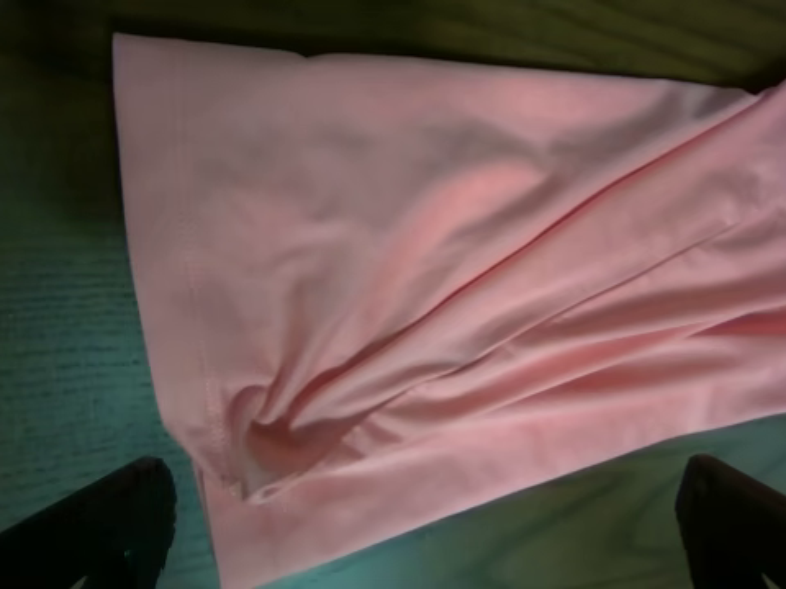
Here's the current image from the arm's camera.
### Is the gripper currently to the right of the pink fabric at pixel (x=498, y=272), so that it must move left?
no

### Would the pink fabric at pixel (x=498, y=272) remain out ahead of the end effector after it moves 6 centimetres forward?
yes

